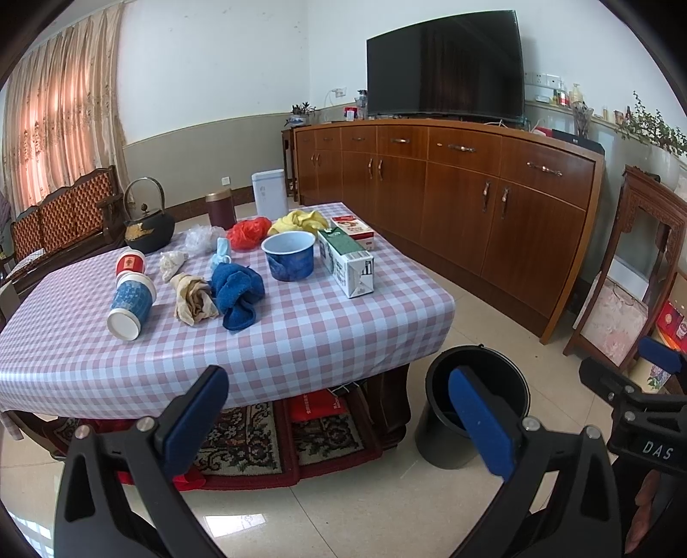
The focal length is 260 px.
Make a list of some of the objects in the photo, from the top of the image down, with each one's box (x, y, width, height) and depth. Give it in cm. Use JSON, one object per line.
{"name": "black kettle", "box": [124, 177, 51, 77], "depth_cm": 50.3}
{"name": "brown cylindrical canister", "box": [205, 188, 32, 42], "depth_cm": 57.4}
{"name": "yellow cloth", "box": [268, 209, 62, 27], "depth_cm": 47.7}
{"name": "red plastic bag", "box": [227, 217, 44, 34], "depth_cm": 47.9}
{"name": "green and white carton", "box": [318, 227, 56, 71], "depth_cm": 31.8}
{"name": "blue paper cup", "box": [261, 231, 54, 50], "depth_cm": 35.5}
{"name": "red paper cup", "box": [116, 249, 30, 30], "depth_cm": 38.0}
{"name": "blue cloth", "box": [210, 263, 55, 68], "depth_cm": 29.7}
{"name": "blue paper cup", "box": [107, 272, 50, 69], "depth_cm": 28.5}
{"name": "beige cloth", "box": [170, 273, 49, 53], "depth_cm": 31.0}
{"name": "black trash can", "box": [415, 345, 115, 124], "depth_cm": 43.3}
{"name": "red plastic bag", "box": [287, 389, 61, 33], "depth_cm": 56.9}

